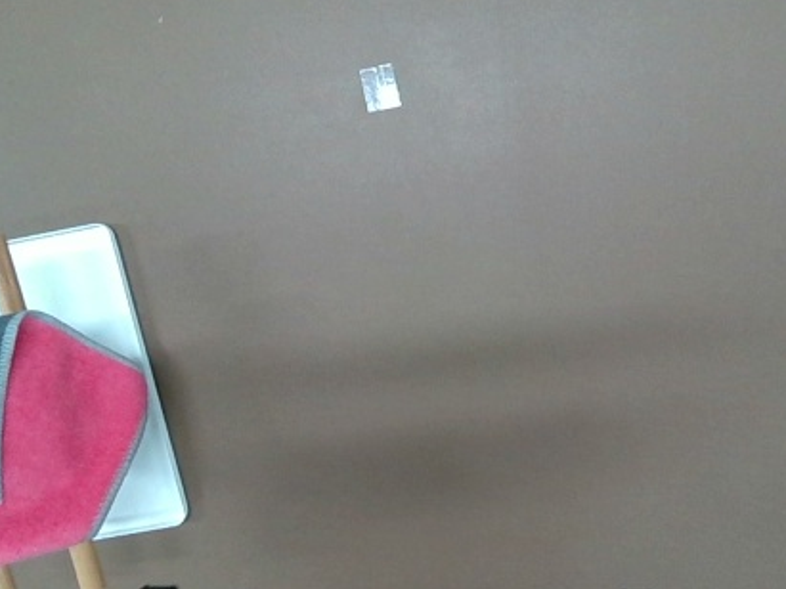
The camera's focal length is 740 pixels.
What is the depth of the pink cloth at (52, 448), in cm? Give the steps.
Real span ≈ 14.2 cm
Edges: (5, 562), (94, 347)
Span in the image = √((94 - 5)² + (562 - 347)²) = 233 px
Distance from the camera = focal length × real span / span in the image = 740 × 14.2 / 233 = 45.1 cm
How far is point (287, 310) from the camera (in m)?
0.559
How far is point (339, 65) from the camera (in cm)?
52.8
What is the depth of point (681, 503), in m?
0.583
